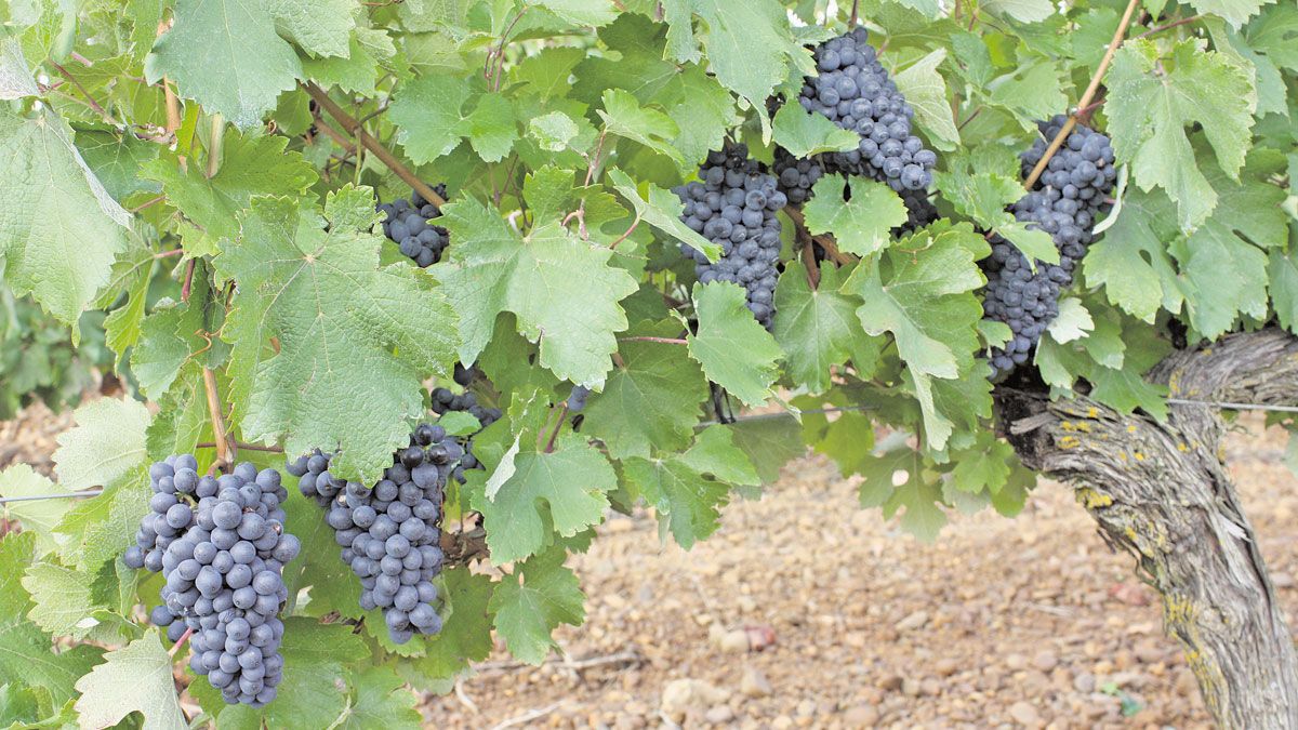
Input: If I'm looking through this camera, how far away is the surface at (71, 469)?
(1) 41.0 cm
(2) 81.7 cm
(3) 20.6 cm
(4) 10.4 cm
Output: (2) 81.7 cm
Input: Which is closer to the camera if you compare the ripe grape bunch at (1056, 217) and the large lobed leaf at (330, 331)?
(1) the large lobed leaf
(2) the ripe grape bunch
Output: (1) the large lobed leaf
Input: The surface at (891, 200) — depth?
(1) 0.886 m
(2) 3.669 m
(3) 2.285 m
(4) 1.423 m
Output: (1) 0.886 m
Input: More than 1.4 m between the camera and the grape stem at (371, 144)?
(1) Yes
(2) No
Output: (2) No
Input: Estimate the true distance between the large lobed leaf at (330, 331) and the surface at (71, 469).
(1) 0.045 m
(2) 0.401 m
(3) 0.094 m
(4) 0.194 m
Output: (4) 0.194 m
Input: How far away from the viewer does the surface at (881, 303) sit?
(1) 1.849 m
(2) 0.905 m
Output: (2) 0.905 m
